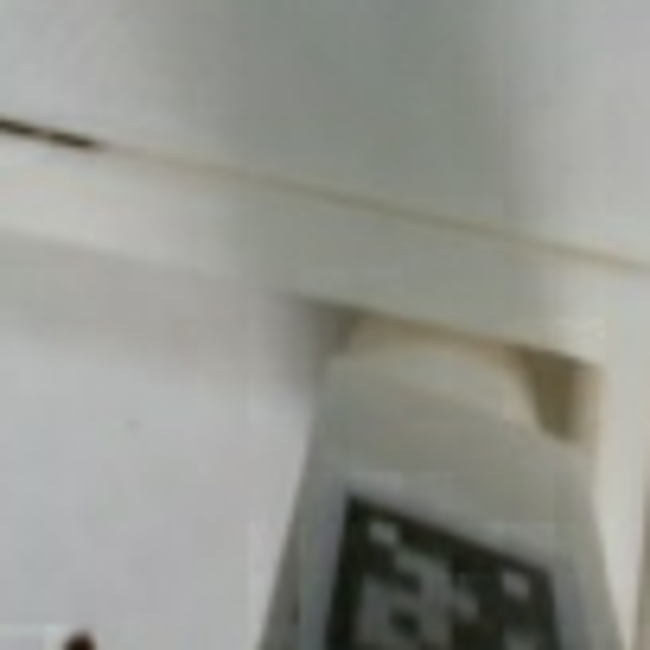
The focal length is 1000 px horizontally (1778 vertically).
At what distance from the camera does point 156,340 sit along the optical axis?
152mm

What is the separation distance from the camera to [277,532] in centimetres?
15.3

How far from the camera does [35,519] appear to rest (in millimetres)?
158

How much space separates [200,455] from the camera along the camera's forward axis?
0.502 feet

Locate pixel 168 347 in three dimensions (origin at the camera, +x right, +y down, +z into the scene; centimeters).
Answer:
(-2.3, 0.2, 15.1)

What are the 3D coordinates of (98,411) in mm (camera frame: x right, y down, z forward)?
(-33, 7, 154)

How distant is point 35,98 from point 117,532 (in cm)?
4.7

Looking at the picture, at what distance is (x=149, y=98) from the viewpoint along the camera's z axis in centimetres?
12.1

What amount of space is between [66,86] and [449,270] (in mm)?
47

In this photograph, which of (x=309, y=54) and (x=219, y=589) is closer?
(x=309, y=54)

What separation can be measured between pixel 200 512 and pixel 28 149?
0.045 metres

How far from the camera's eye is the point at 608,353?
0.119m

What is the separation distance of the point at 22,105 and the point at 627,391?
2.96 inches

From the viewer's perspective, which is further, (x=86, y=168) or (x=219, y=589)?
(x=219, y=589)

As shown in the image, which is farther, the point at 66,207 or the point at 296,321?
the point at 296,321

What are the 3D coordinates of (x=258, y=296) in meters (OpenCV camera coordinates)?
(-0.010, -0.002, 0.149)

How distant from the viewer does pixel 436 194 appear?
119 mm

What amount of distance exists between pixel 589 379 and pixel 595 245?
0.033ft

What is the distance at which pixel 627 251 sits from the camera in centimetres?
11.8

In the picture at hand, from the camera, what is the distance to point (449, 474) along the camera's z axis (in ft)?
0.338

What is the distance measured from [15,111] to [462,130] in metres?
0.053
